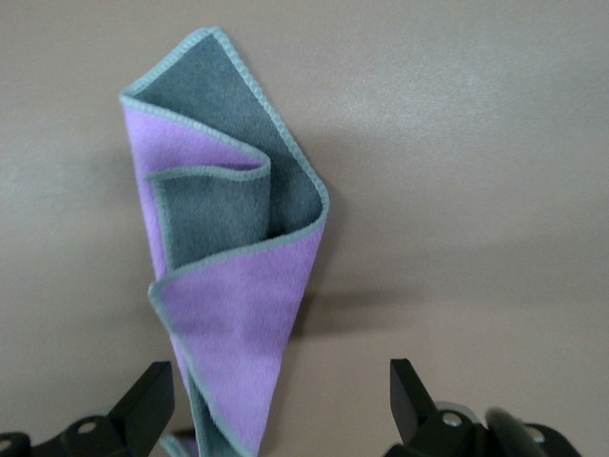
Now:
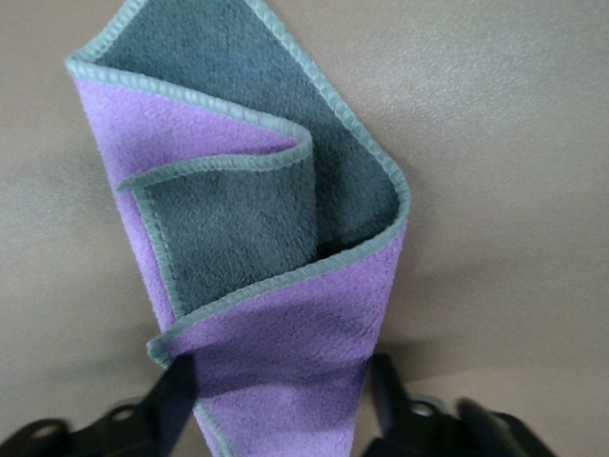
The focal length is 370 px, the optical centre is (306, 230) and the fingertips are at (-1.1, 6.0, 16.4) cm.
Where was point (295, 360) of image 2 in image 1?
[245, 306]
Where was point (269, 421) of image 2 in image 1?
[224, 348]
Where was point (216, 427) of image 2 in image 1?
[186, 350]
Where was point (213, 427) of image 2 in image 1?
[184, 350]
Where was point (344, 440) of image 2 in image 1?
[273, 365]
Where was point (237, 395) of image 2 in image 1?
[204, 328]
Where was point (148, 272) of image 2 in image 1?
[153, 238]
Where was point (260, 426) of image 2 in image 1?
[217, 351]
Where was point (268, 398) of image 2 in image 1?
[225, 332]
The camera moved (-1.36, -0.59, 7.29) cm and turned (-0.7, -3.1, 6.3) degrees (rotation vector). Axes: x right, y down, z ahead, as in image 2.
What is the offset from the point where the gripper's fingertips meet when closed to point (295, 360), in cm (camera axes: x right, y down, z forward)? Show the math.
In image 1: (245, 306)
Lens distortion: small
Corrected for the turn = (245, 306) rotated by (0.7, 3.1, -6.3) degrees = (274, 306)
Disparity in y = 306 - 360 = -54 px
Pixels from centre = 306 - 230 = 76 px
Depth = (focal length * move down - pixels from centre * move ahead) / disparity = (370 * (-0.59) - 76 * 7.29) / (-54) = (-218.3 - 554.04) / (-54) = -772.34 / (-54) = 14.3 cm
Right of the camera = (x - centre x) * depth / focal length = (295 - 306) * 14.3 / 370 = -0.4 cm
Down from the camera = (y - centre y) * depth / focal length = (360 - 230) * 14.3 / 370 = 5.0 cm
From the fingertips = (right, down, depth) - fingertips = (-0.4, 5.0, 14.3) - (-1.1, 6.0, 16.4) = (0.7, -1.0, -2.1) cm
Between the fingers? maybe
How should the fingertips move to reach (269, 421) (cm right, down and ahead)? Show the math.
In image 1: (224, 348)
Lens distortion: small
Corrected for the turn = (224, 348) rotated by (0.7, 3.1, -6.3) degrees = (258, 349)
Disparity in y = 349 - 421 = -72 px
Pixels from centre = 349 - 230 = 119 px
Depth = (focal length * move down - pixels from centre * move ahead) / disparity = (370 * (-0.59) - 119 * 7.29) / (-72) = (-218.3 - 867.51) / (-72) = -1085.81 / (-72) = 15.1 cm
Right of the camera = (x - centre x) * depth / focal length = (269 - 306) * 15.1 / 370 = -1.5 cm
Down from the camera = (y - centre y) * depth / focal length = (421 - 230) * 15.1 / 370 = 7.8 cm
From the fingertips = (right, down, depth) - fingertips = (-1.5, 7.8, 15.1) - (-1.1, 6.0, 16.4) = (-0.4, 1.8, -1.3) cm
Between the fingers? maybe
